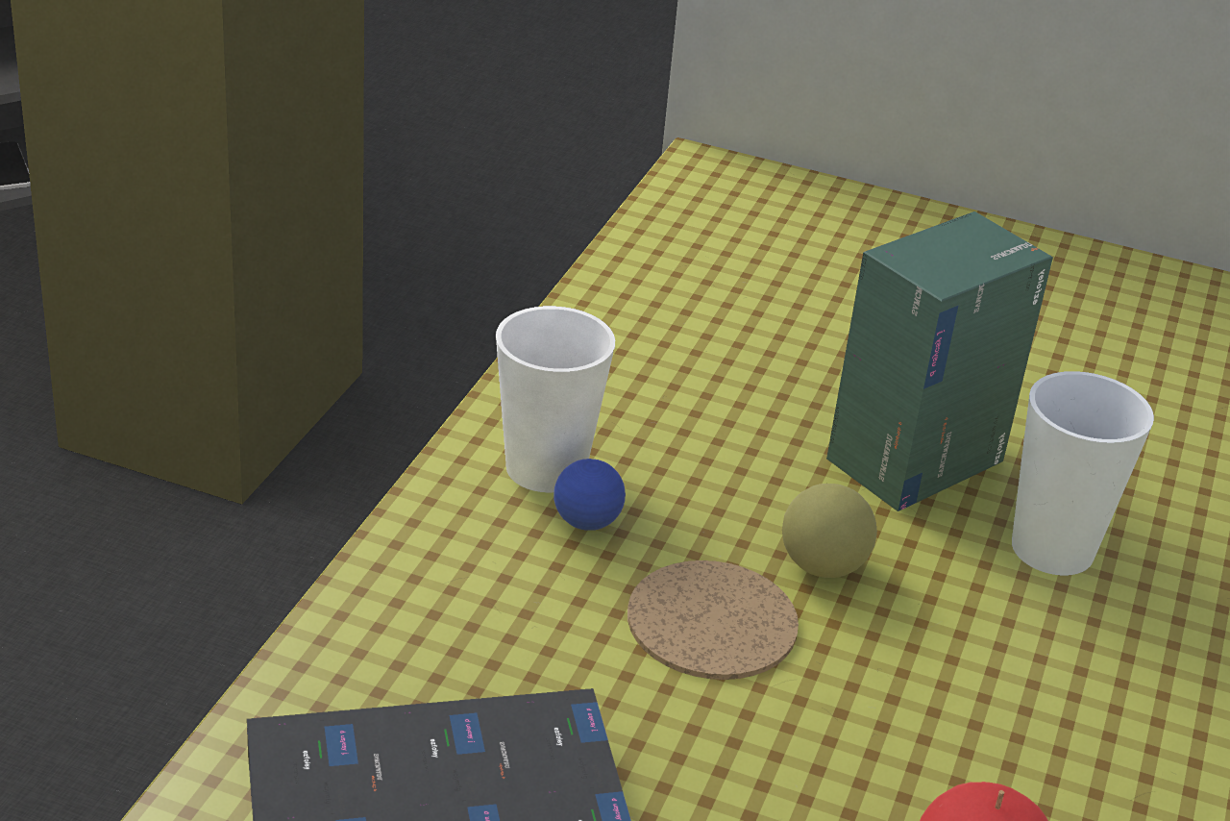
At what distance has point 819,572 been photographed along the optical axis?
1113 mm

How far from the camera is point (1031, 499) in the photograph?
1132 mm

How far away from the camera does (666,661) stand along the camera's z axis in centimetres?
105.8

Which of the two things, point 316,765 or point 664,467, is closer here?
point 316,765

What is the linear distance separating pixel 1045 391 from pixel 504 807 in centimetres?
42.4

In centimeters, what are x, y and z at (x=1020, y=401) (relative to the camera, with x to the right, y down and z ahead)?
(27.6, -0.6, 130.4)

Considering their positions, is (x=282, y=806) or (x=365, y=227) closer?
(x=282, y=806)

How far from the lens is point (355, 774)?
93.6 centimetres

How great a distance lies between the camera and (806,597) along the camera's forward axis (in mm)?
1117

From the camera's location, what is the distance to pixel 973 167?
4.939ft

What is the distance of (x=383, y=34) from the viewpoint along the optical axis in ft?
11.84

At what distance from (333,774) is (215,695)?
4.122 feet

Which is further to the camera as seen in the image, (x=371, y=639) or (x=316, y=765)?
(x=371, y=639)

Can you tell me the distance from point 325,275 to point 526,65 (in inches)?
46.75

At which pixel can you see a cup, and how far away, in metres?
[551, 397], 1.128 metres

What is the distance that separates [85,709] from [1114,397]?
4.443 ft

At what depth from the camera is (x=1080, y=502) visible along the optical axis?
1.11m

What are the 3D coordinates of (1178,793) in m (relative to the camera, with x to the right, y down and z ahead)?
(0.297, 0.202, 1.010)
